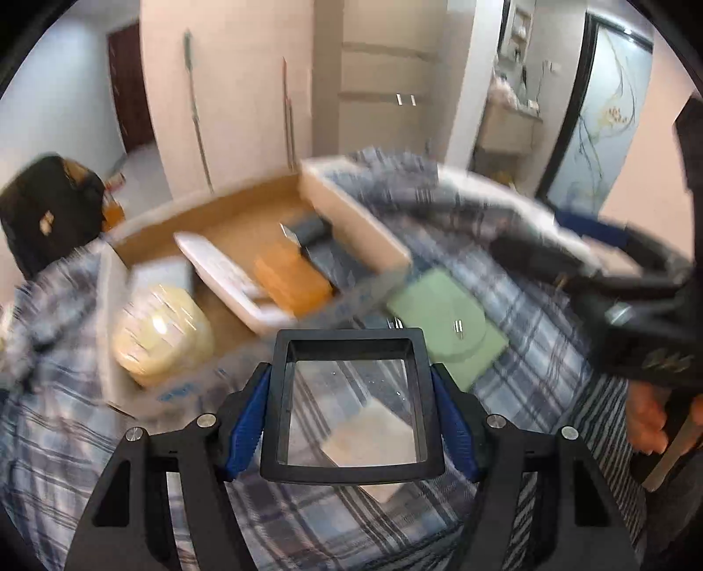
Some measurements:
1. What is the true 3D distance from pixel (278,346) to pixel (471,102), in centimetres? Return JSON.
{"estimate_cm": 179.1}
2. distance from camera to pixel (295,302), in centimetres? Return JSON.
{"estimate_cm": 19.2}
3. what is the distance from camera to pixel (260,143) minus the distance to pixel (278,346)
[centimetres] Return JSON.
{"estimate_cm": 123.6}
4. Next, the distance between pixel (295,302) and pixel (544,356). [centimetres] Return JSON.
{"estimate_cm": 21.8}
5. Please give distance of pixel (260,143) from pixel (319,417). [centimetres] Return JSON.
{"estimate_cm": 162.9}
6. Going by depth from the camera, is pixel (240,163) the nearer one relative to pixel (544,356)? Return JSON.
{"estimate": false}
7. Is it pixel (471,102) or pixel (319,417) that's closer to the camera? Return JSON.
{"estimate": "pixel (319,417)"}
